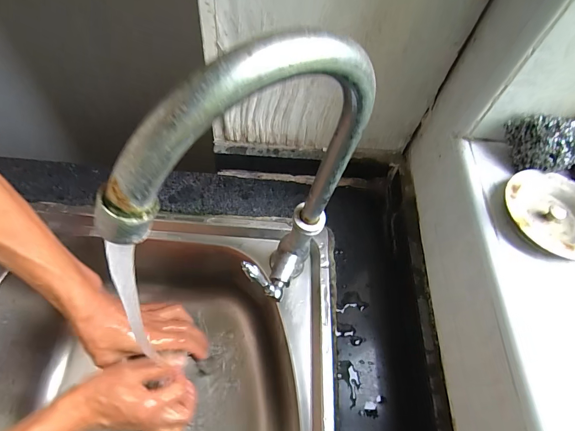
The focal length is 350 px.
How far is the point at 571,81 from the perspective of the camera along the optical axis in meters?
0.280

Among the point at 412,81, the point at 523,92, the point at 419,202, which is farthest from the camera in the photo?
the point at 419,202

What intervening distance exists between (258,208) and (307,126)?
12.2cm

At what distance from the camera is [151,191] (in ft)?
0.451

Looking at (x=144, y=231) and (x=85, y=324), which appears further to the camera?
(x=85, y=324)

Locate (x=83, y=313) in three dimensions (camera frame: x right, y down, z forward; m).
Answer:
(-0.232, 0.112, 0.387)

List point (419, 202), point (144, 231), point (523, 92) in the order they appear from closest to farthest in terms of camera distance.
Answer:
1. point (144, 231)
2. point (523, 92)
3. point (419, 202)

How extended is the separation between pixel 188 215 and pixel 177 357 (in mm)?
173

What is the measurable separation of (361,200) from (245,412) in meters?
0.350

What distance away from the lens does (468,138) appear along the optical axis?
1.114 ft

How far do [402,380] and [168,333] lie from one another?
288mm

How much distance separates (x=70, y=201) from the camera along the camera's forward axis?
44.2 centimetres

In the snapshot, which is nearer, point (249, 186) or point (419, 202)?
point (419, 202)

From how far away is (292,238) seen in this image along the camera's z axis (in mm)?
367

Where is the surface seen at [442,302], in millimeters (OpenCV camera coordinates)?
(149, 84, 339)

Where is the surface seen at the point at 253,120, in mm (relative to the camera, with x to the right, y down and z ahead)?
(-41, -115, 420)

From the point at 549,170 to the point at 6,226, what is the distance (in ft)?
1.624

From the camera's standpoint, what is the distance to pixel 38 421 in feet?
1.088

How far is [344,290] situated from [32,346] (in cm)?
49.0

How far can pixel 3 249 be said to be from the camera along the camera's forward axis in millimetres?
327

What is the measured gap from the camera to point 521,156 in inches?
12.27

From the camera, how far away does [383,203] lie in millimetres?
482

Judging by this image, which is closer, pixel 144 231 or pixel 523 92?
pixel 144 231
